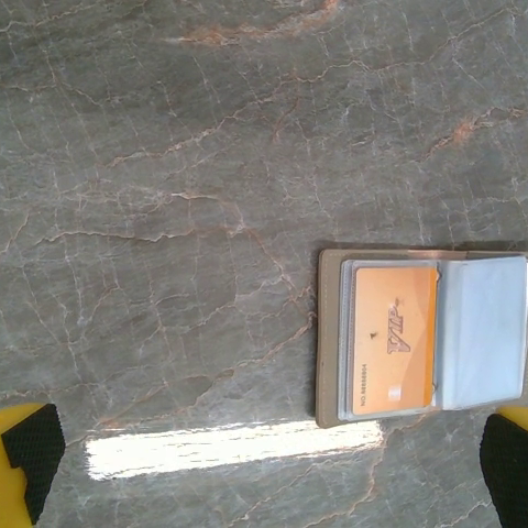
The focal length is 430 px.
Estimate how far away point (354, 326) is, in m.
0.247
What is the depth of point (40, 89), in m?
0.205
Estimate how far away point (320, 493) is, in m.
0.262
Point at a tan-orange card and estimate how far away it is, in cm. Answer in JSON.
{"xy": [395, 297], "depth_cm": 25.3}
